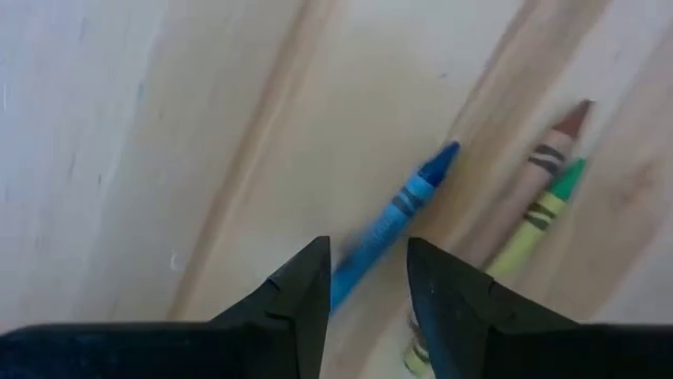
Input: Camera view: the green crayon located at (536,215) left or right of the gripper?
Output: right
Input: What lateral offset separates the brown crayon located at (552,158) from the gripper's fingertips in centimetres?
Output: 6 centimeters to the right
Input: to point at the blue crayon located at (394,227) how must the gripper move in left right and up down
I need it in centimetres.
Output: 1 centimeter to the right, 1 centimeter up
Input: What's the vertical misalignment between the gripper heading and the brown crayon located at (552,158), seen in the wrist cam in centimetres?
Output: 3 centimeters up
